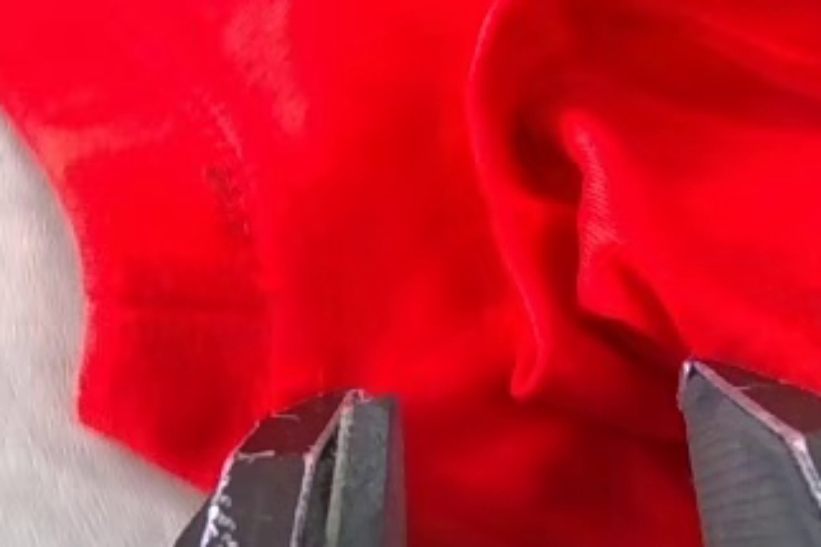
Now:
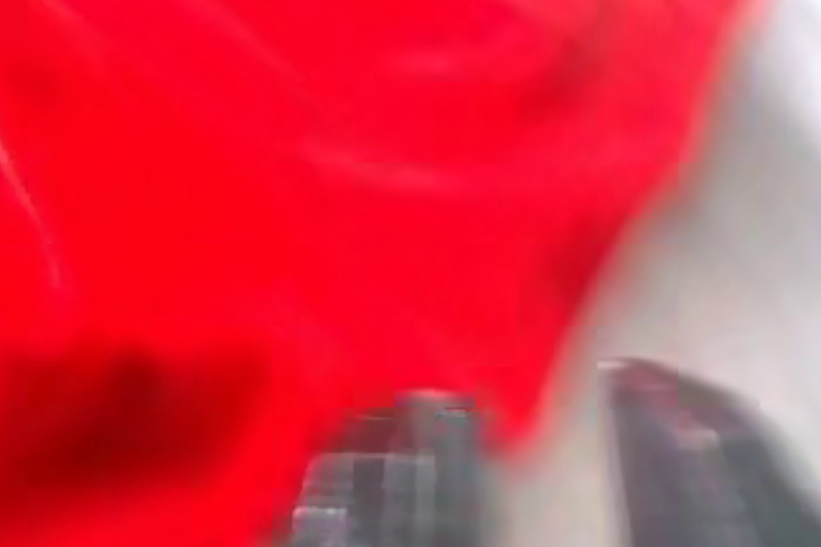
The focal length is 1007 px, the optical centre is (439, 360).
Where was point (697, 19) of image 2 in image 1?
out of view
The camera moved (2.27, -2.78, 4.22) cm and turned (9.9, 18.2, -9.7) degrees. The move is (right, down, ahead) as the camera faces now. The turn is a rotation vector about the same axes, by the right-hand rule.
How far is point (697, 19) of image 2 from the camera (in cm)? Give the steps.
Match in image 1: out of view, so can't triangulate
Depth by eye ≈ 29.1 cm
